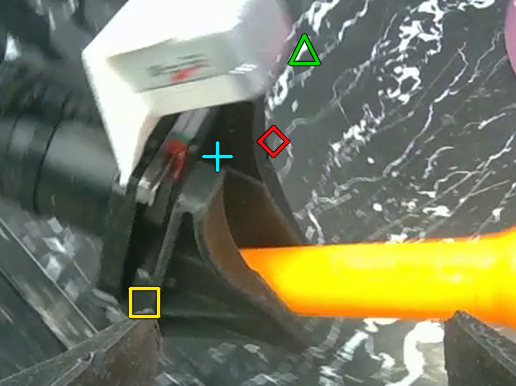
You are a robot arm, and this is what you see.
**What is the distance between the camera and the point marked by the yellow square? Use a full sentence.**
The depth of the point marked by the yellow square is 235 mm.

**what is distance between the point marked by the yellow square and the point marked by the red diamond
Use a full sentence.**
The actual distance between the point marked by the yellow square and the point marked by the red diamond is close to 351 mm.

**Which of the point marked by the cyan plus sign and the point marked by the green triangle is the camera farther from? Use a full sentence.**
Comparing the point marked by the green triangle and the point marked by the cyan plus sign, the more distant object is the point marked by the green triangle.

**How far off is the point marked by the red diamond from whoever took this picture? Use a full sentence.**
By my estimate, the point marked by the red diamond is 567 mm from the camera.

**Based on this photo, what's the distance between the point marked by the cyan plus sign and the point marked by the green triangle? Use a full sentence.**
The point marked by the green triangle lies at a distance from the point marked by the cyan plus sign of about 387 mm.

